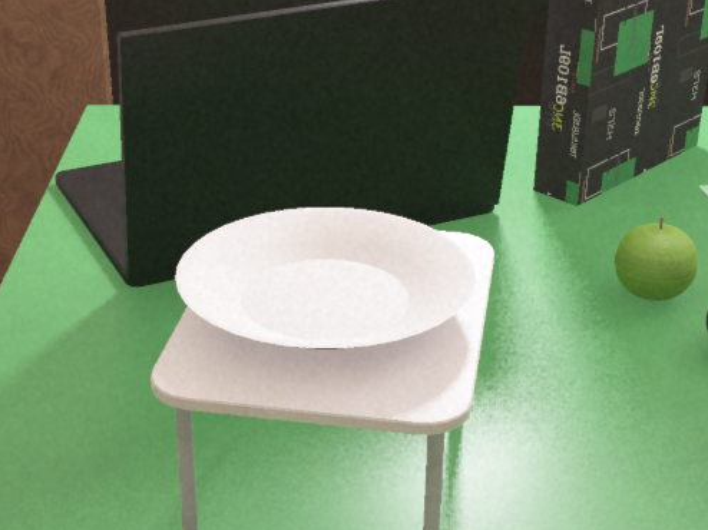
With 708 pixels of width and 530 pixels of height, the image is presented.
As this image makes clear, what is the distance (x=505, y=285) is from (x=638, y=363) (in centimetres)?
14.6

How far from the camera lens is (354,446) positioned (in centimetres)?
89.4

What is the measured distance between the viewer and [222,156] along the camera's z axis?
105.3cm

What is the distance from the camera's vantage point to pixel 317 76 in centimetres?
105.3

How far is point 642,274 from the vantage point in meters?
1.05

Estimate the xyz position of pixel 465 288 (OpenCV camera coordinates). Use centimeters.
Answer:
(6.4, 1.4, 76.8)

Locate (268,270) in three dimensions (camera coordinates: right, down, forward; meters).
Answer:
(-0.053, 0.003, 0.821)

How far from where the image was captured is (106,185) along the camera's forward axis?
4.062 ft

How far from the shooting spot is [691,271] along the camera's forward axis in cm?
105.3

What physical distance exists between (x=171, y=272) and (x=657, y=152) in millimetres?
507

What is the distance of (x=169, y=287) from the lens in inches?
42.84

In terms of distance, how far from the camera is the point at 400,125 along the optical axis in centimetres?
111.7

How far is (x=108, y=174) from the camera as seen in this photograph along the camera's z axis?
1262mm

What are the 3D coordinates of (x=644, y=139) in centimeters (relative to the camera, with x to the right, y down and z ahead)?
(27.5, -11.9, 128.3)
